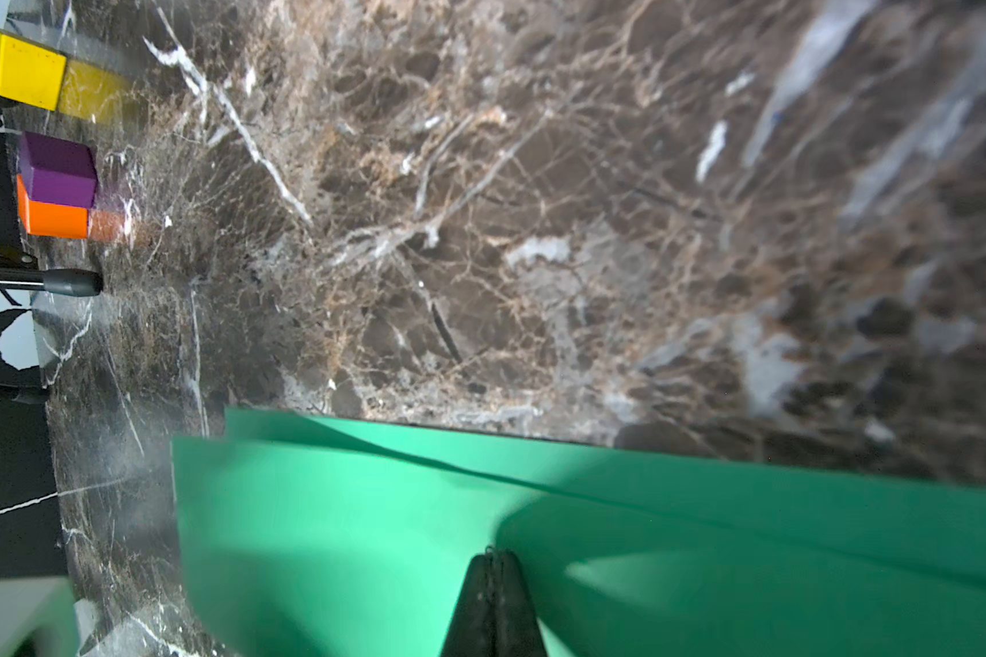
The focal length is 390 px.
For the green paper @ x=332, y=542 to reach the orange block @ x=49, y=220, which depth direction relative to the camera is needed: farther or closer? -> farther
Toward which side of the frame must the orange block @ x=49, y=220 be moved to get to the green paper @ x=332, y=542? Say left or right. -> right
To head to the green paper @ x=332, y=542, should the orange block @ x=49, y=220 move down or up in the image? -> down
